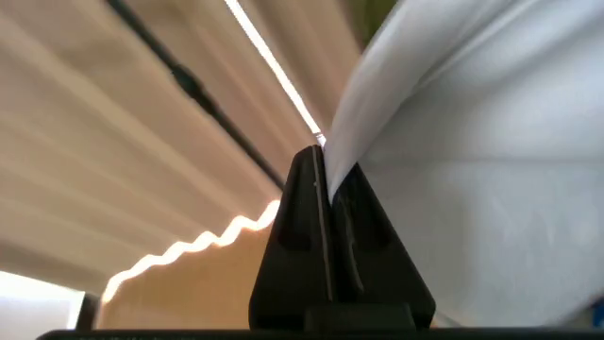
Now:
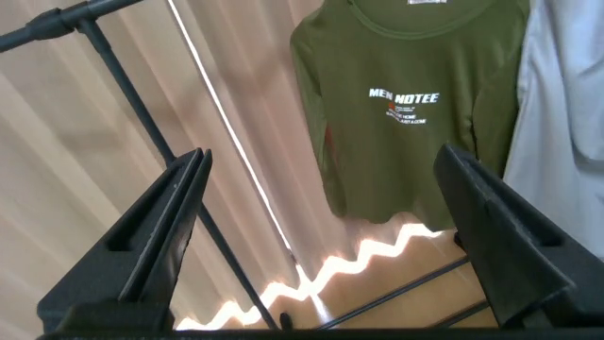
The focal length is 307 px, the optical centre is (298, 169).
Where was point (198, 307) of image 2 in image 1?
[253, 208]
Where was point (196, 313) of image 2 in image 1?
[252, 213]
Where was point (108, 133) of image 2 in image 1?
[114, 42]
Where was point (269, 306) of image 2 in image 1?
hidden
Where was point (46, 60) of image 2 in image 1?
out of view
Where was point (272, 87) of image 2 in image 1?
out of view
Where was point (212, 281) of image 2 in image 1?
[262, 185]
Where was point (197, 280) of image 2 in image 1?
[247, 184]
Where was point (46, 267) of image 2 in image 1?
[108, 184]
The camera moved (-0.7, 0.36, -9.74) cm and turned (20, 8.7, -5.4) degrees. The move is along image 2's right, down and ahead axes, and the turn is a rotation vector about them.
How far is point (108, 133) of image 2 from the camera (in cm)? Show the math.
Match in image 1: (114, 42)
Lens distortion: small
Corrected for the turn = (114, 42) rotated by (-20, -8.7, 5.4) degrees = (73, 130)
Disparity in x = 73 − 108 = -35 px
Pixels from centre = 73 − 298 = -225 px
Depth = (focal length × move right − pixels from centre × move ahead) / disparity = (307 × (-0.7) − (-225) × (-9.74)) / (-35) = (-214.9 − 2191.5) / (-35) = -2406.4 / (-35) = 68.8 cm
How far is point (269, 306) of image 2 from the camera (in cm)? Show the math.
Match in image 1: hidden, so can't triangulate
Depth ≈ 109.0 cm
